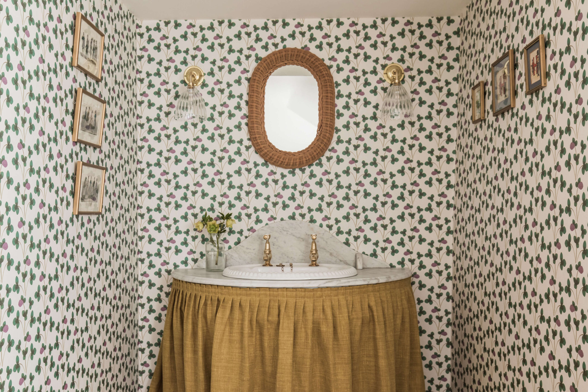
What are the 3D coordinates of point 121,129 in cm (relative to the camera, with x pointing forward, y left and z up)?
(261, 110, 42)

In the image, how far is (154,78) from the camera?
9.41ft

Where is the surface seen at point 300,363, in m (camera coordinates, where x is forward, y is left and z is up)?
(2.14, -0.03, -0.88)

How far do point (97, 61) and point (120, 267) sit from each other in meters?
1.23

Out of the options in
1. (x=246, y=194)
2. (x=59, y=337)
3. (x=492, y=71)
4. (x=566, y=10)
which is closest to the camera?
(x=566, y=10)

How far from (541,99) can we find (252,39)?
1880 mm

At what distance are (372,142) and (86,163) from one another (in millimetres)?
1790

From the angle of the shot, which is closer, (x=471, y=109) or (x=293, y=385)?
(x=293, y=385)

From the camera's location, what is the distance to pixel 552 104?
1.66 meters

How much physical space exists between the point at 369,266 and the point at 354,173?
25.5 inches

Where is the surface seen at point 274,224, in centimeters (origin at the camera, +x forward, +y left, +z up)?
(281, 13, -20)

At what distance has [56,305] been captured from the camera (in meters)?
1.85

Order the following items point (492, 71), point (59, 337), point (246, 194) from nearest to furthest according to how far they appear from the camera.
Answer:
point (59, 337) → point (492, 71) → point (246, 194)

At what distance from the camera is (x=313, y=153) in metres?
2.79

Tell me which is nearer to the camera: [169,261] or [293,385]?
[293,385]

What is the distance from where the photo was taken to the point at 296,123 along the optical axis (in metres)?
2.82

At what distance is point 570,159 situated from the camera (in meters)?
1.54

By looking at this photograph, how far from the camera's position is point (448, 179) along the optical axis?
2.82 meters

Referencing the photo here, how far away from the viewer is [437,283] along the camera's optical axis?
9.21 ft

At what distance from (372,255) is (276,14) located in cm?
177

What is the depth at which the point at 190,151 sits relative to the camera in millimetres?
2855

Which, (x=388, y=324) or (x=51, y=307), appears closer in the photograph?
(x=51, y=307)

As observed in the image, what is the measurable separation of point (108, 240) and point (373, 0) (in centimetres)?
219
